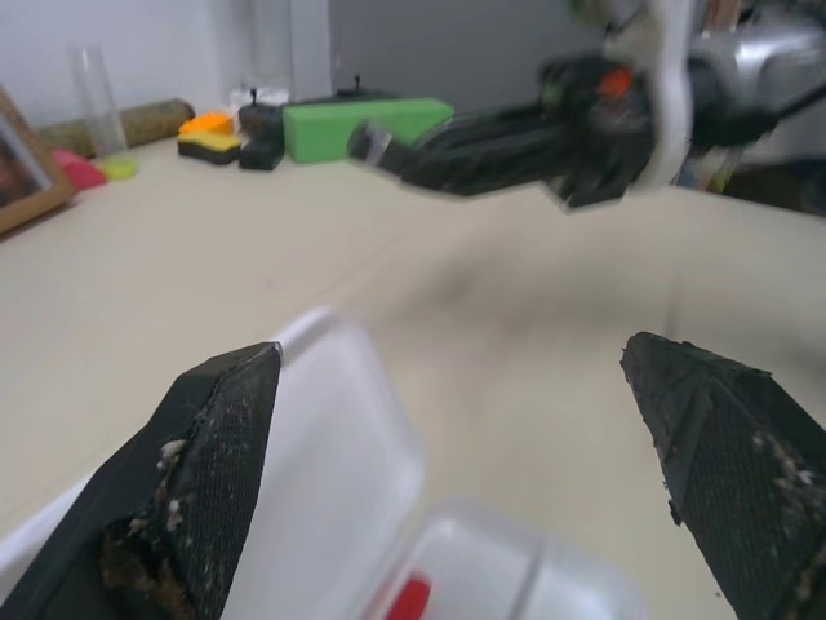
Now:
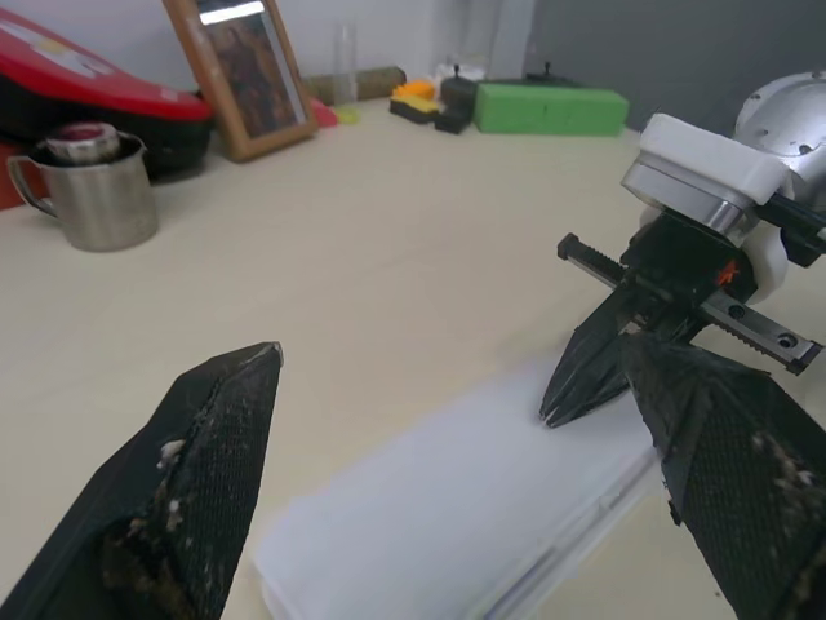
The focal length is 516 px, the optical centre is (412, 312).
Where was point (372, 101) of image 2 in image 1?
[151, 145]
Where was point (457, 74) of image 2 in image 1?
[255, 100]
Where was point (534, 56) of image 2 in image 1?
[341, 70]
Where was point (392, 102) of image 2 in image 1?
[181, 143]
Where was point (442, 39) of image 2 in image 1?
[230, 61]
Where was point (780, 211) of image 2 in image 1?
moved
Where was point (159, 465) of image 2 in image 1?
on the gripper
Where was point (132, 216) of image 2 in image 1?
out of view
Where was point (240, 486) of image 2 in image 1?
on the gripper
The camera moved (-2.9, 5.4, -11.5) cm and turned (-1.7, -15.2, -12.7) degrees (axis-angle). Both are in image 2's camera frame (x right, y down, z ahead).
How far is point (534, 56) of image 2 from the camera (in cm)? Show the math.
Same point in image 1: (341, 70)
Lens distortion: small
Corrected for the turn = (341, 70) rotated by (1.7, 15.2, 12.7) degrees = (536, 53)
Disparity in y = 53 - 56 = -3 px, too small to triangulate
Estimated depth ≈ 102.9 cm
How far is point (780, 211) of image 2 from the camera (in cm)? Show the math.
Same point in image 1: it moved, so can't triangulate
Estimated depth ≈ 19.2 cm
